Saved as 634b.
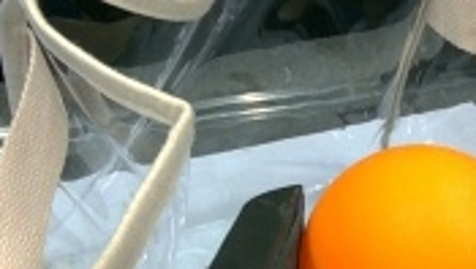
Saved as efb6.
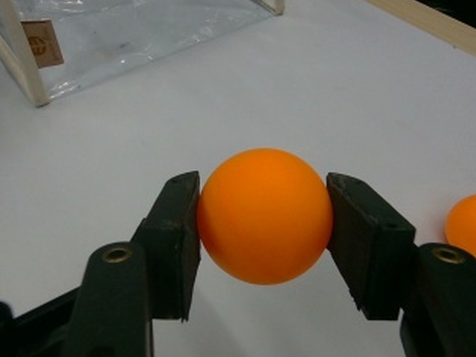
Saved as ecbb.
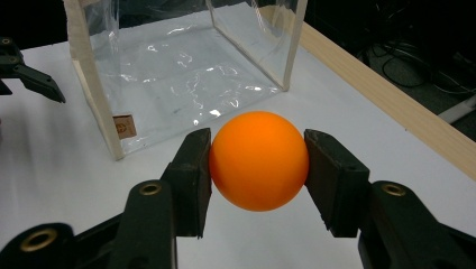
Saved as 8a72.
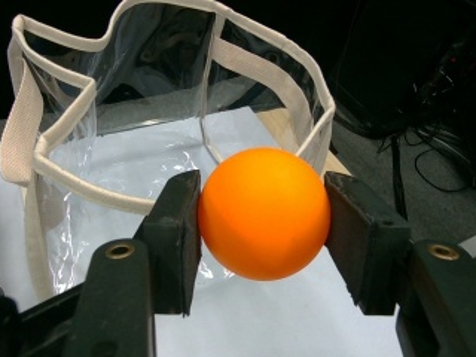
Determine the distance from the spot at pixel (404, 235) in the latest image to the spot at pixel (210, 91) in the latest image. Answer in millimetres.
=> roughly 356 mm
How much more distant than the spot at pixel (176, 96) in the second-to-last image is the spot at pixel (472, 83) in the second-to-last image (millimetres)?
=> Roughly 1081 mm.
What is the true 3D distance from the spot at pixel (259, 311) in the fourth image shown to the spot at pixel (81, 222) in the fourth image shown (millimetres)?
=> About 223 mm apart.
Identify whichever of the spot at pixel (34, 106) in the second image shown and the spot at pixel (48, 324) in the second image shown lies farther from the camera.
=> Probably the spot at pixel (34, 106) in the second image shown.
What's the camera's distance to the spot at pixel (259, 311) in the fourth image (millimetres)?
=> Approximately 339 mm.
